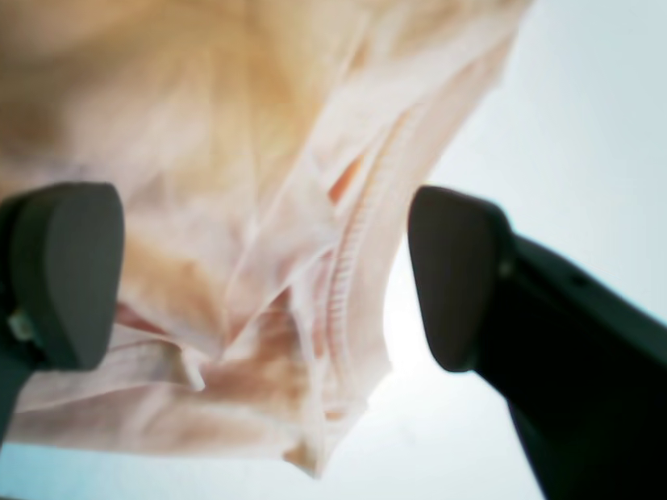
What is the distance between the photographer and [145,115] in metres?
0.124

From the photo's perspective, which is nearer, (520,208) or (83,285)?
(83,285)

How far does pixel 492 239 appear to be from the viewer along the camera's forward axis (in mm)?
76

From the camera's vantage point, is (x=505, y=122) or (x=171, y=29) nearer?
(x=171, y=29)

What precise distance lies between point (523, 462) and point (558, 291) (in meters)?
0.259

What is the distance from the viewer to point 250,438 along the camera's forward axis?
7.83 inches

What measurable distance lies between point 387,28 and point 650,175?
0.530 ft

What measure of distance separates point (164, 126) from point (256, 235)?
4.4 cm

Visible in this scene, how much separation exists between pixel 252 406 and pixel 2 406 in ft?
0.444

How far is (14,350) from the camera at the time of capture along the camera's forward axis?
0.220ft

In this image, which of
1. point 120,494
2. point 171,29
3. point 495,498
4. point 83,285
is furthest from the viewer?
point 495,498

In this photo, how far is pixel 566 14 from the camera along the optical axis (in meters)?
0.188

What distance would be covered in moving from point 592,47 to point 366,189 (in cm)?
11.2

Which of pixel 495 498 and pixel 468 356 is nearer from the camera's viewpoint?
pixel 468 356

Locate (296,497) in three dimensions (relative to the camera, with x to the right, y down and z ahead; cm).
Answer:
(-2.0, 12.6, 22.8)

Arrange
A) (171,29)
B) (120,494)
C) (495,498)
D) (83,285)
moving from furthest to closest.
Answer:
(495,498) > (120,494) > (171,29) > (83,285)

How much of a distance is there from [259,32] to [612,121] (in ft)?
0.548

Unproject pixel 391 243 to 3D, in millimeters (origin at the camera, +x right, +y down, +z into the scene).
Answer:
(23, -3, 189)

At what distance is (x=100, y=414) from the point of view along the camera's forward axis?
17.1 cm

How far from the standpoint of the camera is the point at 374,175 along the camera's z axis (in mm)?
176

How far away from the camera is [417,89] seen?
165mm

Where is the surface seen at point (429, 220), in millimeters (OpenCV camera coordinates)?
(19, -6, 96)

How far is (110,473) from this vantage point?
18.4 cm
